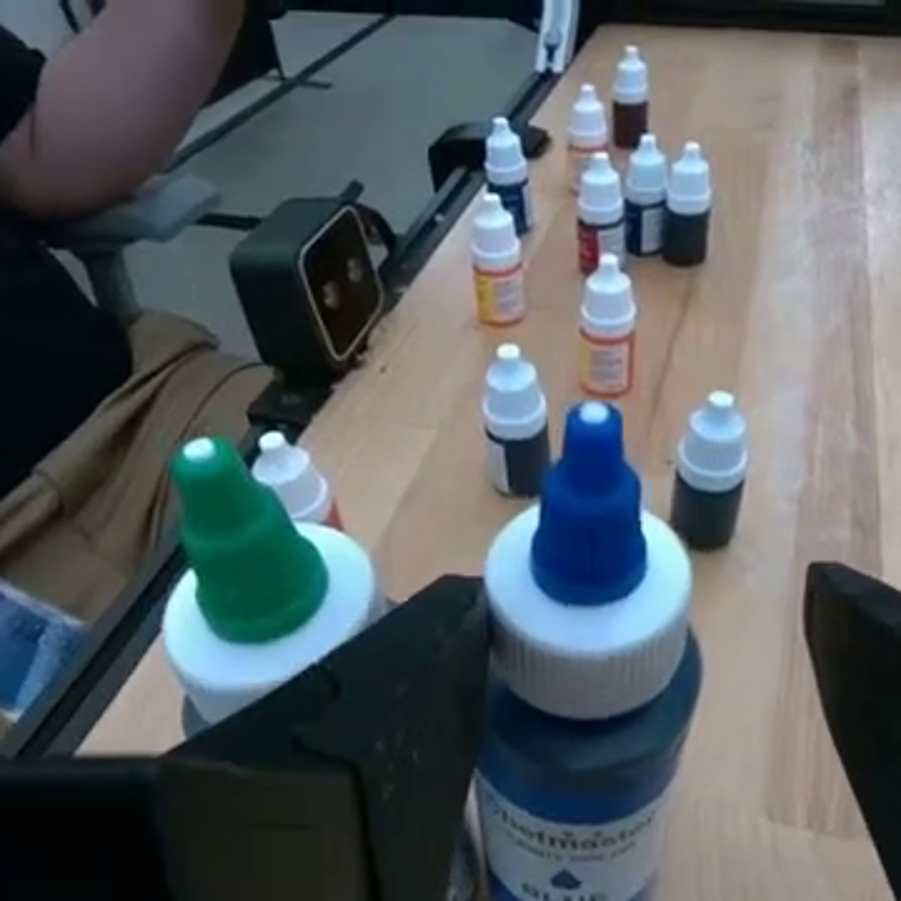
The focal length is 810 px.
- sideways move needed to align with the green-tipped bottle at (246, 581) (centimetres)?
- That's 4.8 centimetres to the left.
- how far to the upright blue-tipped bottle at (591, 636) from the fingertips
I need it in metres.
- The fingertips are 0.015 metres from the upright blue-tipped bottle at (591, 636).
